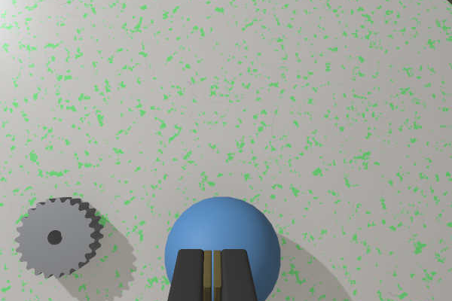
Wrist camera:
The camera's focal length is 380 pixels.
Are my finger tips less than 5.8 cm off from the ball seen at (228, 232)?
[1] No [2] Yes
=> [2]
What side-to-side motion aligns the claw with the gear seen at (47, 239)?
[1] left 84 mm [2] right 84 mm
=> [1]
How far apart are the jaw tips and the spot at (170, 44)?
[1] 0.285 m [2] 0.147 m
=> [2]
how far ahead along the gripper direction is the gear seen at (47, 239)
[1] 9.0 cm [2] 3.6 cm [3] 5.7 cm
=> [3]
